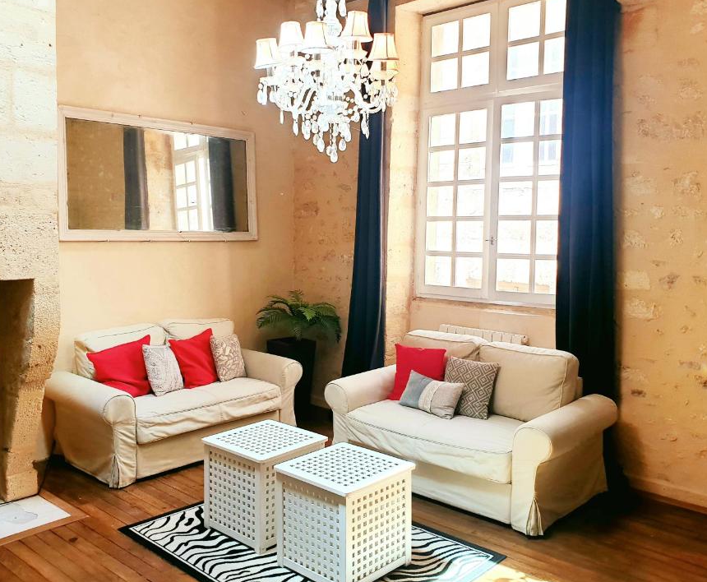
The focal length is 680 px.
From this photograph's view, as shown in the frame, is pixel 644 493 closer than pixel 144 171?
Yes

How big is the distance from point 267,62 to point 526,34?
211 centimetres

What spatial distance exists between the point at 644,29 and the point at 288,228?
10.3ft

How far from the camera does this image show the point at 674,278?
3773 millimetres

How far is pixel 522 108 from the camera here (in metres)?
4.64

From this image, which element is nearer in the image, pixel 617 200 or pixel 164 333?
pixel 617 200

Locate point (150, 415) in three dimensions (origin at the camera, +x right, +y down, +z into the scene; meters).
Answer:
(-1.20, 0.74, 4.06)

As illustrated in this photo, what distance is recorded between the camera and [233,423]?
455 cm

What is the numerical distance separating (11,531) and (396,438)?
6.64 ft

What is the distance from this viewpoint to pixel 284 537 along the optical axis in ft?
10.1

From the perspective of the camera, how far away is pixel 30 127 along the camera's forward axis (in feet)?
10.4

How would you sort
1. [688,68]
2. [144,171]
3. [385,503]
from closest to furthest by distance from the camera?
[385,503] → [688,68] → [144,171]

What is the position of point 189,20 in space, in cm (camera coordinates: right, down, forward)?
(-121, -199, 506)

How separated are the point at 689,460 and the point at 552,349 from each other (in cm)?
95

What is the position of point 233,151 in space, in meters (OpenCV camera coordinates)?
(-0.94, -1.09, 5.38)

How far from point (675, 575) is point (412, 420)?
1510 millimetres

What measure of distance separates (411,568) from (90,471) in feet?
7.02

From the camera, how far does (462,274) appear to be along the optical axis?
4990 mm

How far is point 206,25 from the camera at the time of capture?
5.18 metres

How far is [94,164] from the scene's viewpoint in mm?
4580

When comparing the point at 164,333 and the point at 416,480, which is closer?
the point at 416,480

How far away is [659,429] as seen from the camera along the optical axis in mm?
3866

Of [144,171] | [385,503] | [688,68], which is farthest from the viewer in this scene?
[144,171]
